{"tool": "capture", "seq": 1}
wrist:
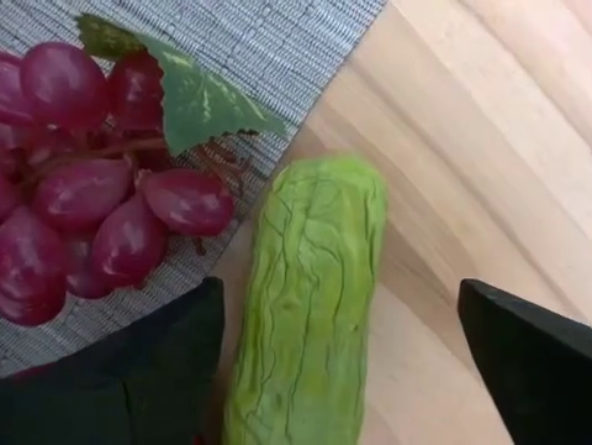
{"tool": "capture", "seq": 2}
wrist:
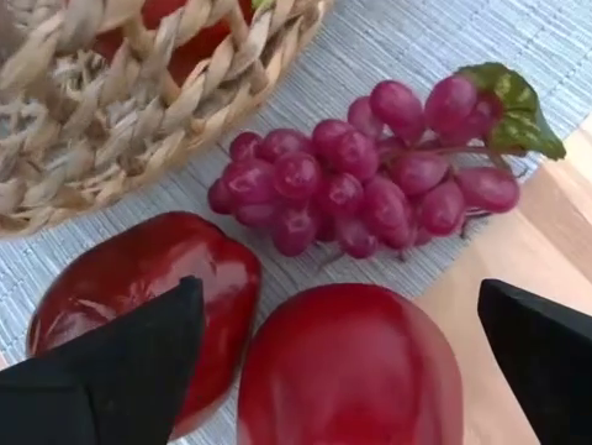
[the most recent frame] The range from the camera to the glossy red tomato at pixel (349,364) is 11.5 cm.
